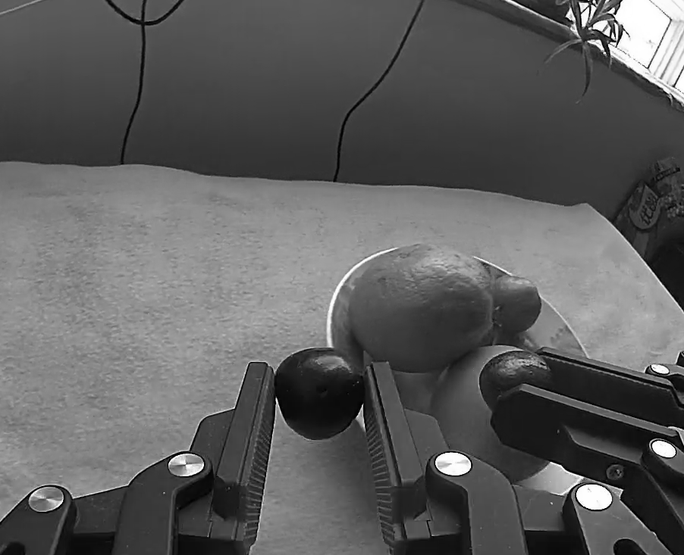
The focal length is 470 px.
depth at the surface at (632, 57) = 153.3 cm
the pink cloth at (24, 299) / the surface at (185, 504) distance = 20.1 cm
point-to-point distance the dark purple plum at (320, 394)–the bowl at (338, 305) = 12.9 cm
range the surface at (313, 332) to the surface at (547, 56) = 50.6 cm
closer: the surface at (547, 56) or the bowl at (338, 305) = the bowl at (338, 305)
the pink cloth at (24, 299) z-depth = 21.0 cm
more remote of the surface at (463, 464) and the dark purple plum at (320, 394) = the dark purple plum at (320, 394)
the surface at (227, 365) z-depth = 22.9 cm
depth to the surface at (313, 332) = 26.2 cm
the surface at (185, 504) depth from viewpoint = 7.2 cm
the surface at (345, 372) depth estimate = 12.0 cm
